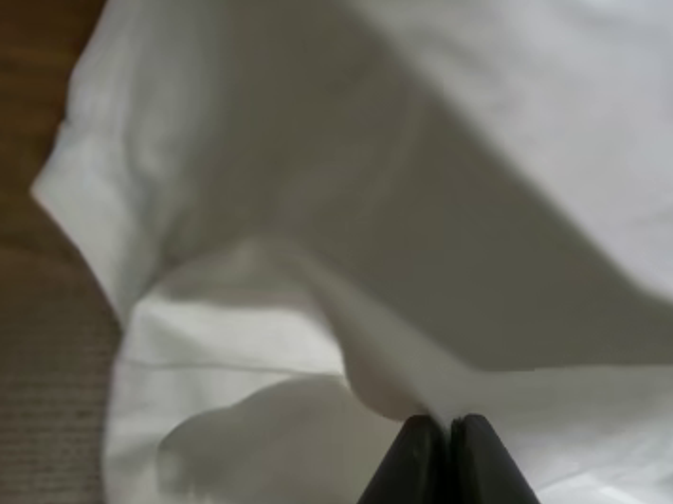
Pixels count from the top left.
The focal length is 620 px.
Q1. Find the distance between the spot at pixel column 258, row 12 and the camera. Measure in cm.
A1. ~20.9 centimetres

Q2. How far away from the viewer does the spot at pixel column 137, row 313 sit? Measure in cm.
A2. ~21.4 centimetres

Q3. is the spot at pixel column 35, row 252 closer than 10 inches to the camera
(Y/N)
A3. Y

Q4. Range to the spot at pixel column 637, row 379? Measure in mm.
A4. ~255 millimetres

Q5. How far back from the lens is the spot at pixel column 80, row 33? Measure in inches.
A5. ~7.9 inches

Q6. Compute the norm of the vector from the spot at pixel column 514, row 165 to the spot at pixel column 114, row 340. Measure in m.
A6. ~0.153 metres

